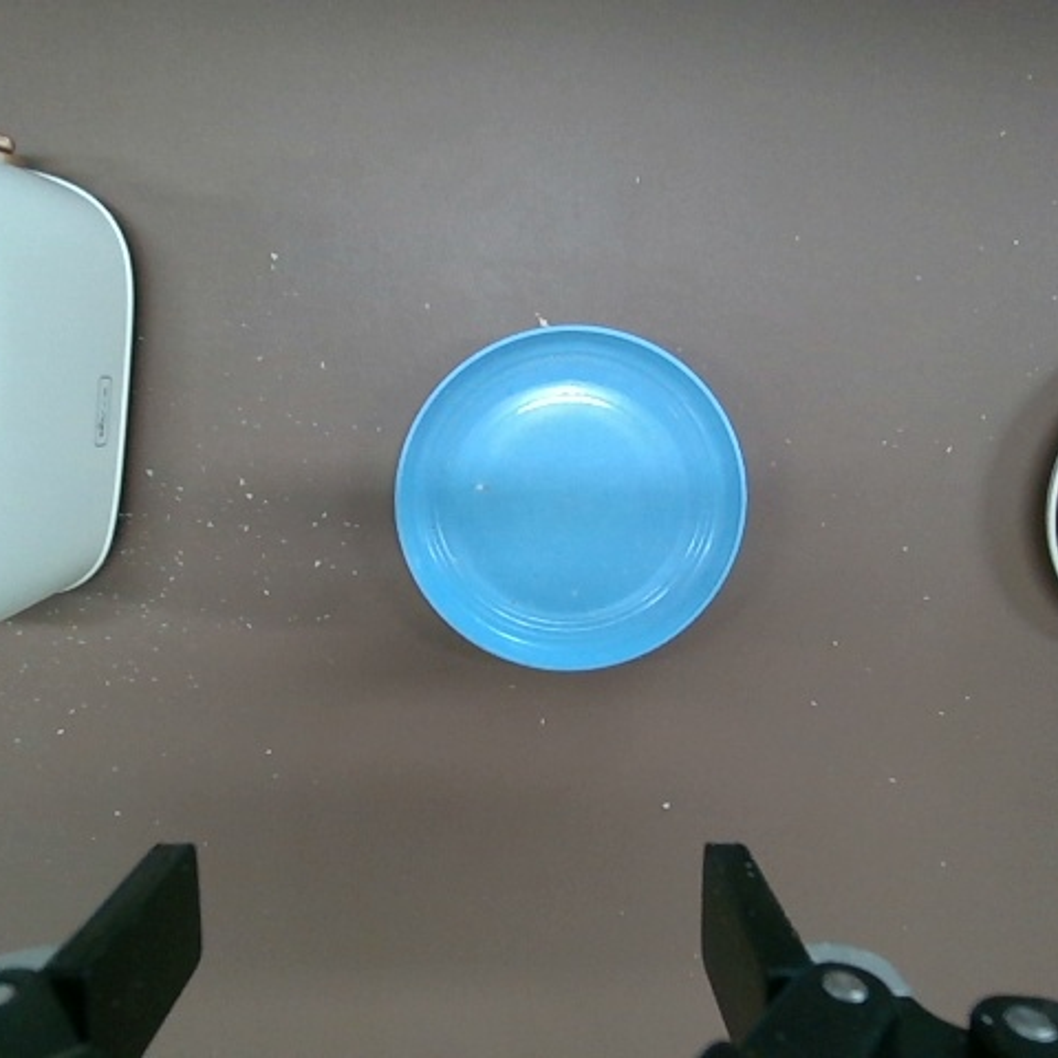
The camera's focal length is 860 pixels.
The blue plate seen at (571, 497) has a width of 19.8 cm.
